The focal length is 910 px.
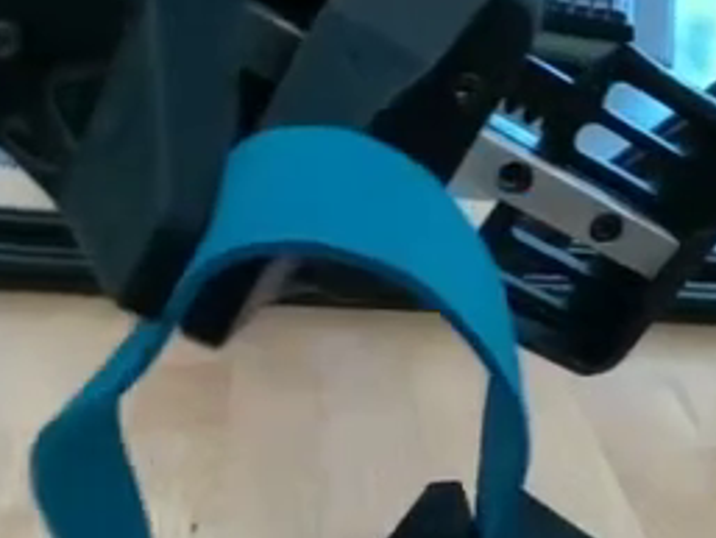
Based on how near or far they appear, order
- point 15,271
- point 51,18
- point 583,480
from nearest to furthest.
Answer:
point 51,18, point 583,480, point 15,271

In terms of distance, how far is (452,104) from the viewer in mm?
139

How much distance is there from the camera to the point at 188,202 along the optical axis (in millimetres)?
80

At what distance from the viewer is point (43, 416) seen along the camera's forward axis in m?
0.424

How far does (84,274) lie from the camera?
0.522 meters

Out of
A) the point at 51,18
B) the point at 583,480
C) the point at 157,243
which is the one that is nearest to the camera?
the point at 157,243

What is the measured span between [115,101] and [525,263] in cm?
10.2

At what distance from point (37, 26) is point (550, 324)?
0.106m

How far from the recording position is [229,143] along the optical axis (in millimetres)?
89

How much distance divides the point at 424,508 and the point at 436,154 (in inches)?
2.51

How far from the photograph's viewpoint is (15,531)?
1.169ft

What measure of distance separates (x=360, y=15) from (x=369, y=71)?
12 millimetres

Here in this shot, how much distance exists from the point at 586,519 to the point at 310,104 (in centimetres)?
33.9

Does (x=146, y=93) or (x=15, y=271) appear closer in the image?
(x=146, y=93)

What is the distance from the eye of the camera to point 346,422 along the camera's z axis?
444 millimetres

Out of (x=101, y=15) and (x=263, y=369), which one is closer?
(x=101, y=15)

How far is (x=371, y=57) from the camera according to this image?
11.8 centimetres

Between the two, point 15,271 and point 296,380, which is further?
point 15,271

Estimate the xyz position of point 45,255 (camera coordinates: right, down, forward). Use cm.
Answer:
(-18.1, -0.7, 53.1)

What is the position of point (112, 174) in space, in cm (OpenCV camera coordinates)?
(-2.5, -0.9, 9.4)

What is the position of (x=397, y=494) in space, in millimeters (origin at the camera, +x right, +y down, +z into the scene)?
(18, 102, 400)

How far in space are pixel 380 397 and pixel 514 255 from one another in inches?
11.59

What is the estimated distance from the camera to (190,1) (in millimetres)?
101
